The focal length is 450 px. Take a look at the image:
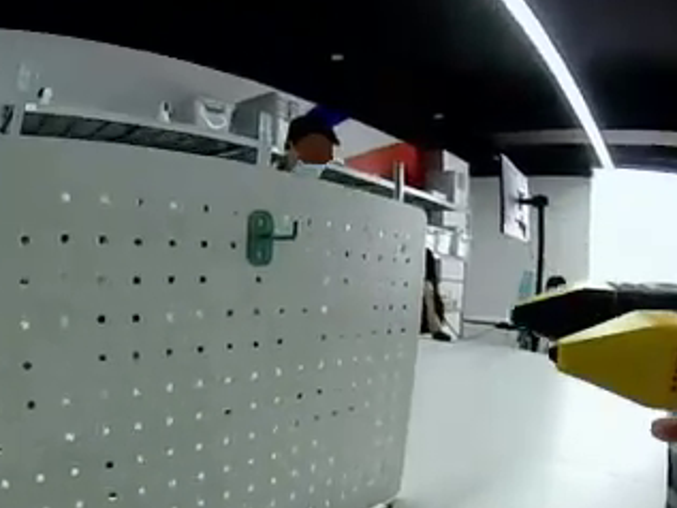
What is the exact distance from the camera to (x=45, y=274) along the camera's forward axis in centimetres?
23.1

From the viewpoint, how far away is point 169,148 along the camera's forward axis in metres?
2.794

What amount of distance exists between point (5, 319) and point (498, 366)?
1.564 meters

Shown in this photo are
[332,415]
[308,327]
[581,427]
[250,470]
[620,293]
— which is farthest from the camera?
[581,427]

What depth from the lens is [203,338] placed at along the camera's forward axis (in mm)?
315

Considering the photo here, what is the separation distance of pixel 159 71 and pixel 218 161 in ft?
9.913

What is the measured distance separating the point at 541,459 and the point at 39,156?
809mm

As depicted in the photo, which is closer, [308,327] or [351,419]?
[308,327]

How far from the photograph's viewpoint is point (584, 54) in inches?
121.07

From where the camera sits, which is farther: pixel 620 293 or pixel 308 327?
pixel 308 327

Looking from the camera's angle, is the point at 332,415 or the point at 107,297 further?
the point at 332,415

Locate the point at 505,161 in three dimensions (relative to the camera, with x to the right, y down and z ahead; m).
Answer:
(0.773, -0.452, 1.983)

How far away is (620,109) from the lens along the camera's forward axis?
3.772 m

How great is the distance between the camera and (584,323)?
15.9 centimetres

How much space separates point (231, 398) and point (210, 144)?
2671 millimetres

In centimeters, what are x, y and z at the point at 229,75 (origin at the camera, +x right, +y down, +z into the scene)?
(-79.8, -143.1, 330.4)

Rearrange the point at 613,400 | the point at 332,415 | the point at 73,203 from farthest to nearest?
the point at 613,400 → the point at 332,415 → the point at 73,203

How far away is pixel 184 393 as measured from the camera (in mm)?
302

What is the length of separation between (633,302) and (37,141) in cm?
31.8

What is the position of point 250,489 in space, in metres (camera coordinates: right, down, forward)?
(-0.073, 0.202, 0.348)

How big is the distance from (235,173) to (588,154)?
5685 millimetres

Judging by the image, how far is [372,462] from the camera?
47.6cm

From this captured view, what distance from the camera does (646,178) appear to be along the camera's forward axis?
4.564 metres
